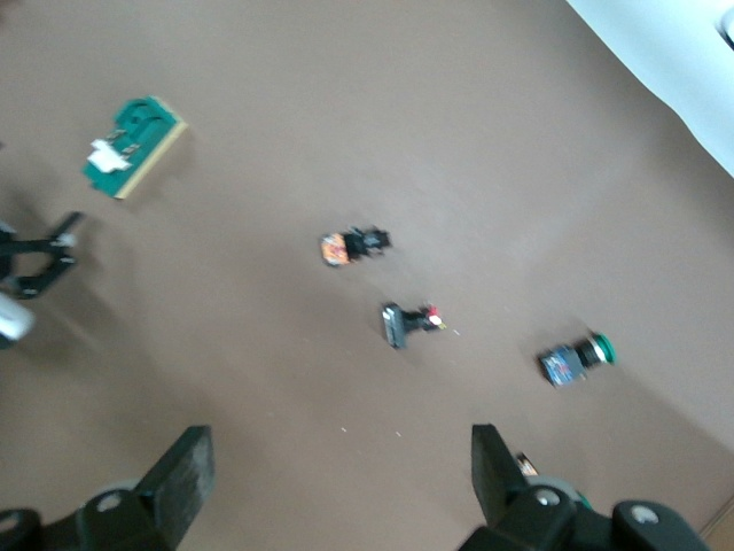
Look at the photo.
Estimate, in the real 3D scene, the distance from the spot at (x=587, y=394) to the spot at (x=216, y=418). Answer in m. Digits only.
0.460
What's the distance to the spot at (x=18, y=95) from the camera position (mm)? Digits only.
529
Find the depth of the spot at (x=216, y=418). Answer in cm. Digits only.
55.5
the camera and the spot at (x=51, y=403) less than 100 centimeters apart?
yes
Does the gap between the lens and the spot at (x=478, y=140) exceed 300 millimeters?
yes
